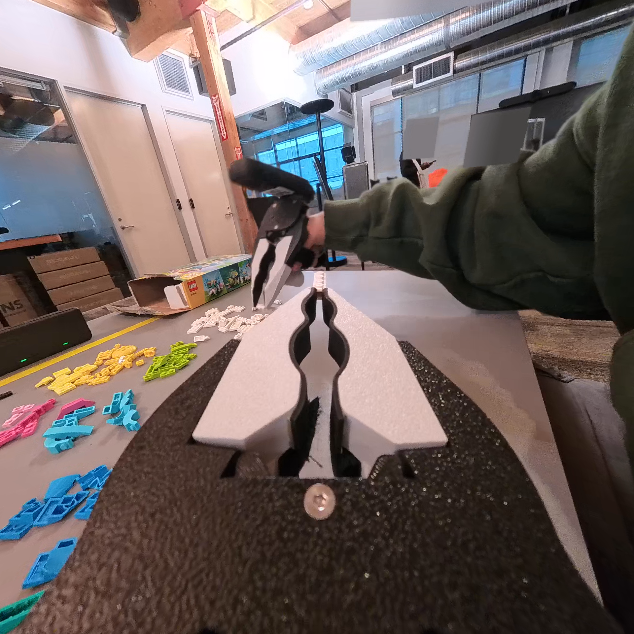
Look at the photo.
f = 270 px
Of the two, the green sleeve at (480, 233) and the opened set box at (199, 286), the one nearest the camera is the green sleeve.
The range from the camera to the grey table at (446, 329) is 329 mm.
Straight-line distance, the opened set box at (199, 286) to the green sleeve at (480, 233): 500 mm.
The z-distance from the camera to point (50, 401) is 287 mm.
